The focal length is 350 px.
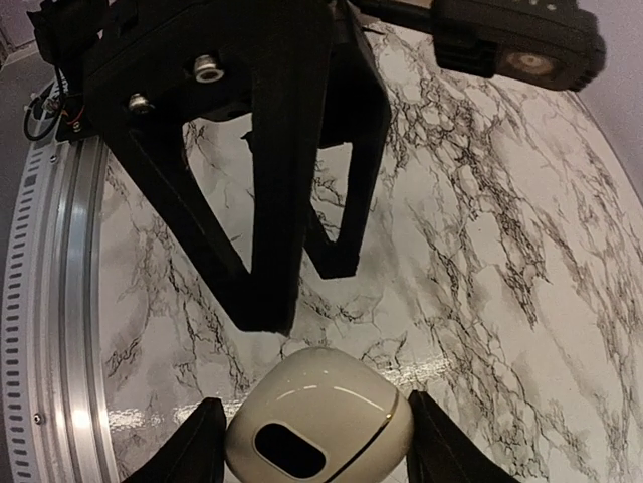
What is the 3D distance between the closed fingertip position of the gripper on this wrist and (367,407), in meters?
0.03

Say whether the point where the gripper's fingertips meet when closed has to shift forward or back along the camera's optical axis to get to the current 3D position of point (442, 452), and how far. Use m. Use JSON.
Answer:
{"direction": "back", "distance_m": 0.030}

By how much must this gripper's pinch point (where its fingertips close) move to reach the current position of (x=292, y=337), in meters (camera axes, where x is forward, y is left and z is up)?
(0.167, 0.017, -0.024)

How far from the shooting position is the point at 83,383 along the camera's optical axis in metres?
0.23

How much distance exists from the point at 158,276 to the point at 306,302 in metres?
0.13

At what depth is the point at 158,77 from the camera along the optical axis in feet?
0.23

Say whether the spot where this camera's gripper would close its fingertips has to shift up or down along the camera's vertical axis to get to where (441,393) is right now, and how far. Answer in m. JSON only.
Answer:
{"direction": "down", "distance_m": 0.073}

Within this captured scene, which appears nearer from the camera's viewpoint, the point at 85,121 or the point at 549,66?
the point at 549,66

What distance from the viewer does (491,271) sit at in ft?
0.97

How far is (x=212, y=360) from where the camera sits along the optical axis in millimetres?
248

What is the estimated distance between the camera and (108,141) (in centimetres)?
7.9

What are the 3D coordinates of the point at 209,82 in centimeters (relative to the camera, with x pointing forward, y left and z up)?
(7.1, 2.4, 3.6)

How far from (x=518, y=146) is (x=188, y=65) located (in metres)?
0.42

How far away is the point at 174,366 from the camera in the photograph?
0.798 feet

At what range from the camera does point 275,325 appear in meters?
0.09

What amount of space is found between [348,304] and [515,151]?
28.6cm

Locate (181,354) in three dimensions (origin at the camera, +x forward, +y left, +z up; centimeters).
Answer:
(24.8, 10.3, -9.0)

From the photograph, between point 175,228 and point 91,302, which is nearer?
point 175,228

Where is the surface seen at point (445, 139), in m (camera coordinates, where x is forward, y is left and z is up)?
(0.359, -0.149, 0.112)

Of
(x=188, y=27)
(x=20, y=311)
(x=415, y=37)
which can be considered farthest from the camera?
(x=415, y=37)

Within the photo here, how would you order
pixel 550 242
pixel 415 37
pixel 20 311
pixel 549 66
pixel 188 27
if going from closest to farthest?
pixel 188 27
pixel 549 66
pixel 20 311
pixel 550 242
pixel 415 37

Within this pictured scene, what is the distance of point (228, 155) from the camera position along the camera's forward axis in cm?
32.7

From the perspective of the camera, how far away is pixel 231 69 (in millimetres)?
69

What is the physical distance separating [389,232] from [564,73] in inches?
8.96

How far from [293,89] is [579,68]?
88 mm

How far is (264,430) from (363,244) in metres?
0.23

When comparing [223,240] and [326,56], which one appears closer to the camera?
[326,56]
